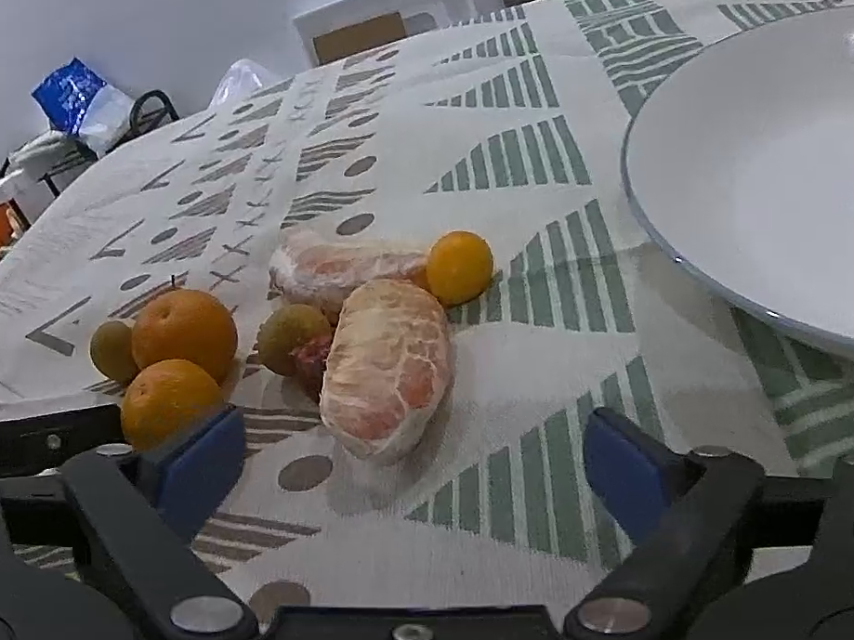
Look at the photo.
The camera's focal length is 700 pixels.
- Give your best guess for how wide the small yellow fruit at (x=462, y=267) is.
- 2.3 centimeters
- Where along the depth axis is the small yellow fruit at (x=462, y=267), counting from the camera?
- 23.4 centimeters
